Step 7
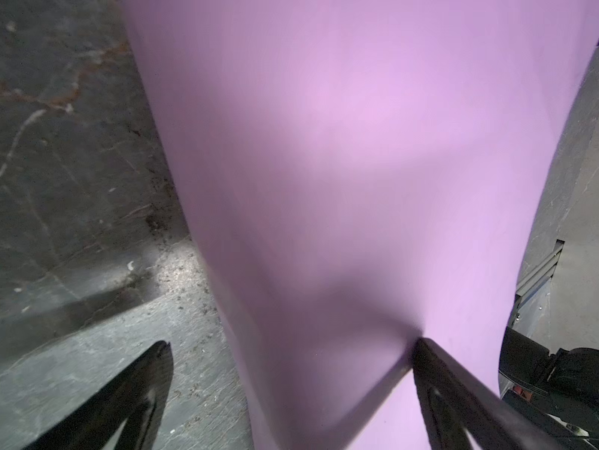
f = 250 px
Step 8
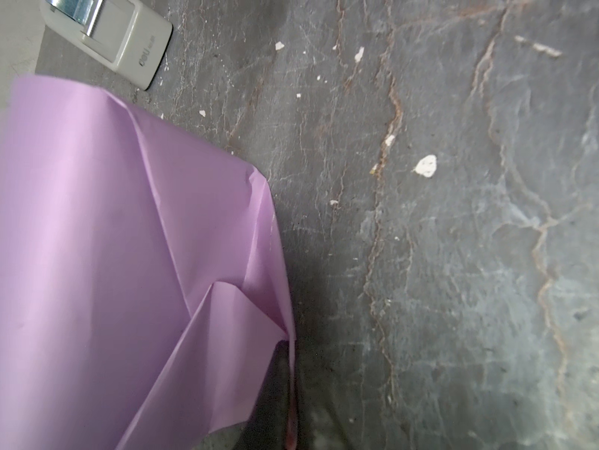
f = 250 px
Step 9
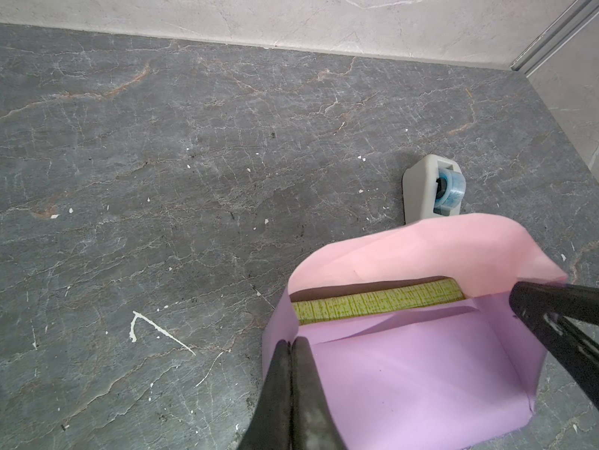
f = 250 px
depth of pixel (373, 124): 395 mm
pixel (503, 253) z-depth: 137 mm
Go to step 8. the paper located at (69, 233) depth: 59 mm
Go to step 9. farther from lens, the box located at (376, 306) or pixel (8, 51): pixel (8, 51)
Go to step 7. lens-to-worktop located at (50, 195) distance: 82 mm
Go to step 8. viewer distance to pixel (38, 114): 59 mm
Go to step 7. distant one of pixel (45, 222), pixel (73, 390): pixel (73, 390)
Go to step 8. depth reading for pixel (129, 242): 67 mm
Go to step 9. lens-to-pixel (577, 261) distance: 388 mm
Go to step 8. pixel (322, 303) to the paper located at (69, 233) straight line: 86 mm
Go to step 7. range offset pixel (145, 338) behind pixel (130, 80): 31 mm
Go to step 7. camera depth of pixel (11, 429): 97 mm
